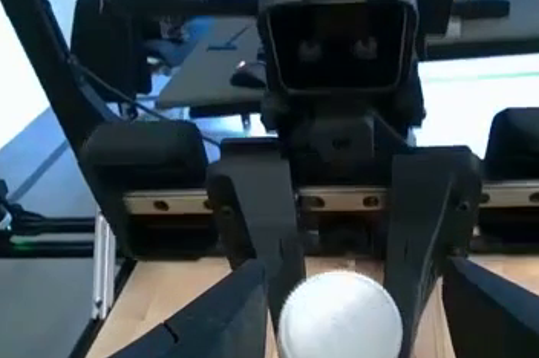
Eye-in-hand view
image from the wrist: is it up or down to get on the white cap
down
how far is the white cap off the gripper centerline, left or right? I need it in inches.
left 0.2
